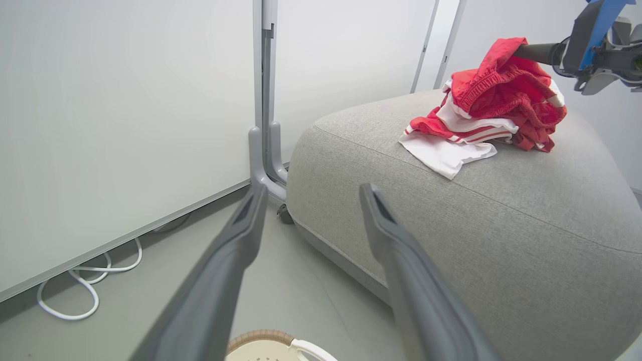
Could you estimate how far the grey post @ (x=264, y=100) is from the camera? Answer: Depth: 689 mm.
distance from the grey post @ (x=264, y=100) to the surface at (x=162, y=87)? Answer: Best guess: 269 mm.
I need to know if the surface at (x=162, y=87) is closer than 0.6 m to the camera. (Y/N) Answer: Y
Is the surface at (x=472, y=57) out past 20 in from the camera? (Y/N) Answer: Y
